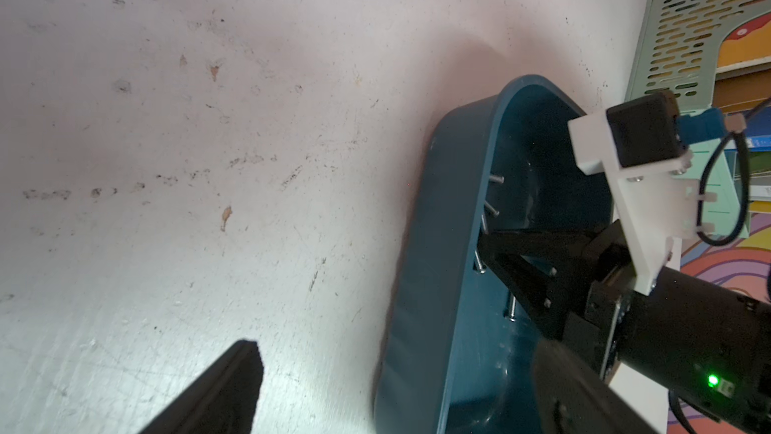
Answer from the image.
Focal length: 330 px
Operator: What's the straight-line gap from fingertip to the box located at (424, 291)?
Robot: 0.102 m
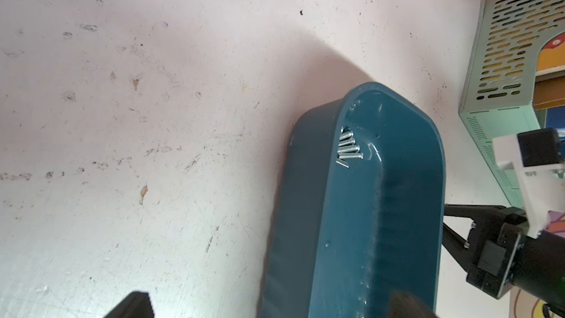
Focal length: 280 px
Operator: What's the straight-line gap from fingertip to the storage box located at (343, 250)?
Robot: 0.205 m
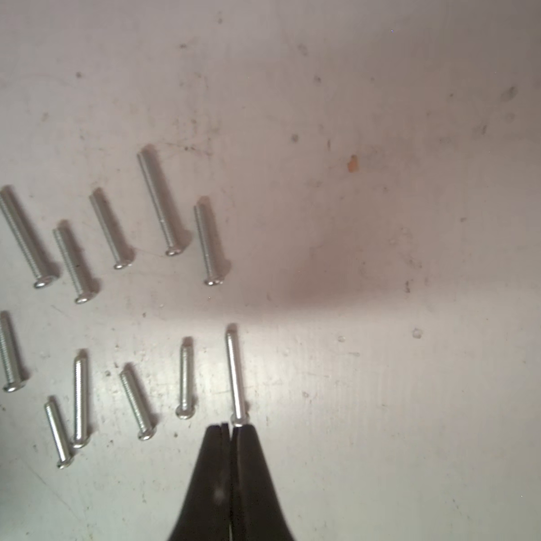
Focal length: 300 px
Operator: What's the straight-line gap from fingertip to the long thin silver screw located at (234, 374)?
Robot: 0.050 m
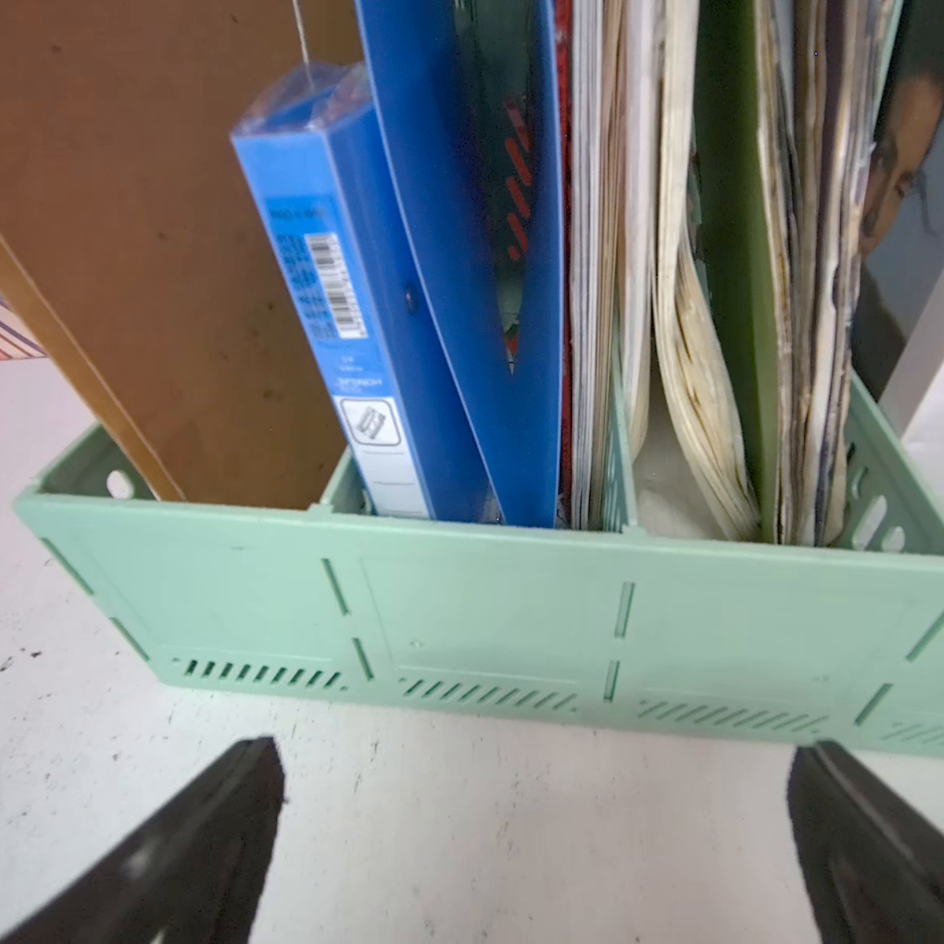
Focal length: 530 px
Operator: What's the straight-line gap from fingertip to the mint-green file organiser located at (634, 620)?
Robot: 0.059 m
